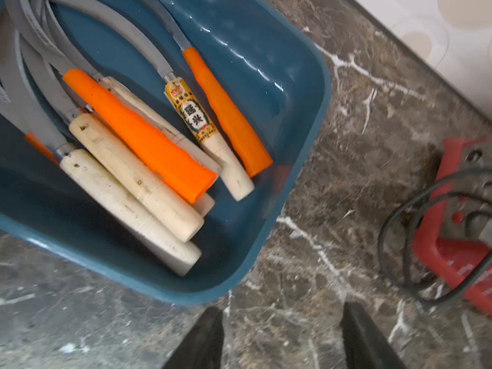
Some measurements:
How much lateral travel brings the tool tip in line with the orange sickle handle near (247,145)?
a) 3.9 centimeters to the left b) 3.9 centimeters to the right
a
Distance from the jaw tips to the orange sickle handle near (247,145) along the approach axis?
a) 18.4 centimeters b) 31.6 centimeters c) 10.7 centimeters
a
